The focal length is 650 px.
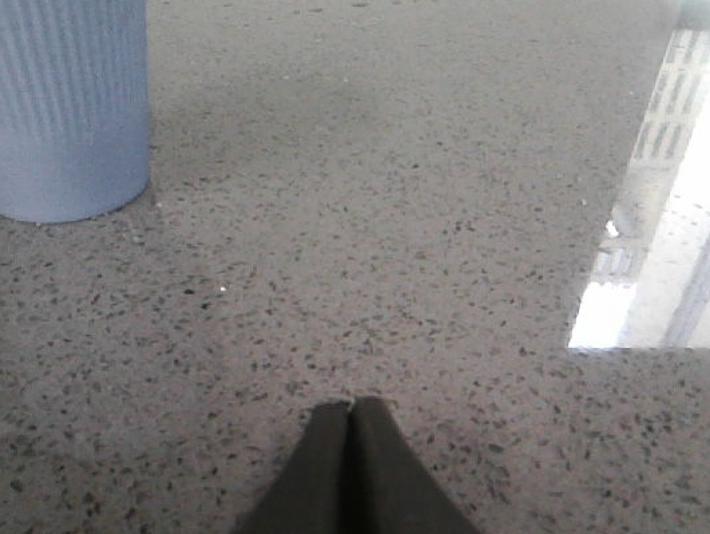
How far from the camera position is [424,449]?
15.6 centimetres

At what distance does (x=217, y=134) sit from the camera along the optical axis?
0.283 meters

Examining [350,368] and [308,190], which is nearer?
[350,368]

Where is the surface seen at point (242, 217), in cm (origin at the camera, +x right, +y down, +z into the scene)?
(-4.0, -1.8, 23.2)

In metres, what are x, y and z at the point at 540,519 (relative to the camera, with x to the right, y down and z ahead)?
(0.040, 0.055, 0.143)

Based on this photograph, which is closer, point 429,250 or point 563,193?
point 429,250

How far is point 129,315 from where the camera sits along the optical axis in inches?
7.40

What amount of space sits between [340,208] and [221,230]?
0.145 ft

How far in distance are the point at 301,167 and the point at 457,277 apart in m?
0.088

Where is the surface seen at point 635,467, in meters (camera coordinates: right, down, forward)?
(0.066, 0.047, 0.155)

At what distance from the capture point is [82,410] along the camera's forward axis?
0.525ft

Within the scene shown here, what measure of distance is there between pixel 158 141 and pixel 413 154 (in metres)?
0.107

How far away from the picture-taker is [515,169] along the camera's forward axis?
0.887ft

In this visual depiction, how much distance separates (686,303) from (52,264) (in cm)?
19.8

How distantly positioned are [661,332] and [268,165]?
155 millimetres

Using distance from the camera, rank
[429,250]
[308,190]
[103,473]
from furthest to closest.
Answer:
1. [308,190]
2. [429,250]
3. [103,473]

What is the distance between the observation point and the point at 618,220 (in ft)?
0.797

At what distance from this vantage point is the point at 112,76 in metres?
0.202

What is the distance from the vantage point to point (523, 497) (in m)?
0.147

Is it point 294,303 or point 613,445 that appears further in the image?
point 294,303

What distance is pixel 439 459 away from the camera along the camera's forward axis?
154mm

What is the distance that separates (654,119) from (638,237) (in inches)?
4.36

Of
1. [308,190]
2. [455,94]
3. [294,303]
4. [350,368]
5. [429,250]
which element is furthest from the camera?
[455,94]
